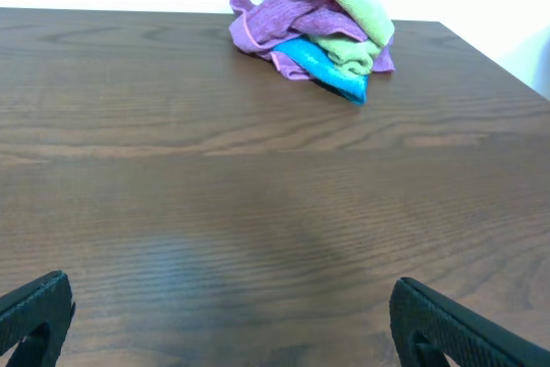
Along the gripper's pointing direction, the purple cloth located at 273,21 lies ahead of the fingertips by 0.39 m.
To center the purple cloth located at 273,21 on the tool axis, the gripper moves 0.05 m right and 0.08 m up.
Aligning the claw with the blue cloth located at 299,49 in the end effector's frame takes 0.09 m right and 0.05 m up.
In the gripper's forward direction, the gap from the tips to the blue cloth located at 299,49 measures 0.38 m.
